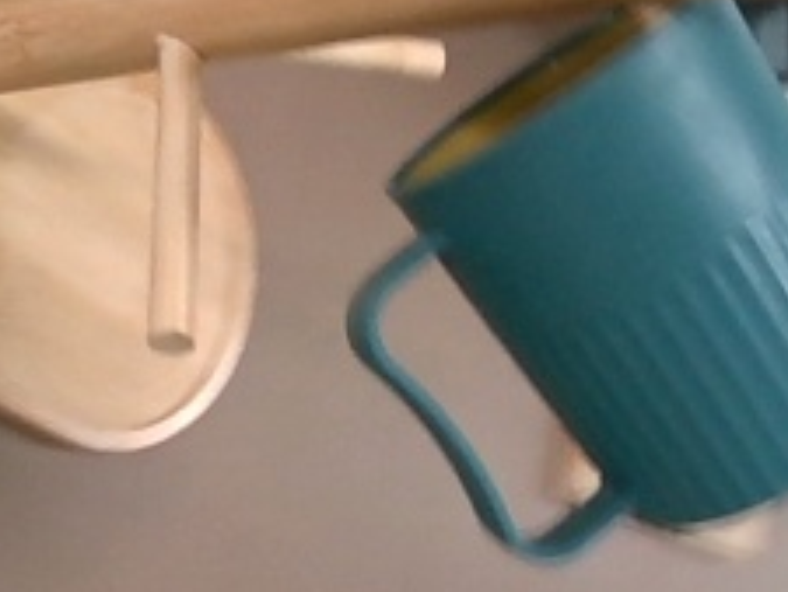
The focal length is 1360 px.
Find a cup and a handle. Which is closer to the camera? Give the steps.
Cup: pixel (635, 208), depth ≈ 25.3 cm
Handle: pixel (572, 534), depth ≈ 29.8 cm
Depths: 25.3 < 29.8
Closer to the camera: cup
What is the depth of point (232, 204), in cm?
52.4
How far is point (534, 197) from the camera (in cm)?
25.5
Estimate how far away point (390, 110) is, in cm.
63.8
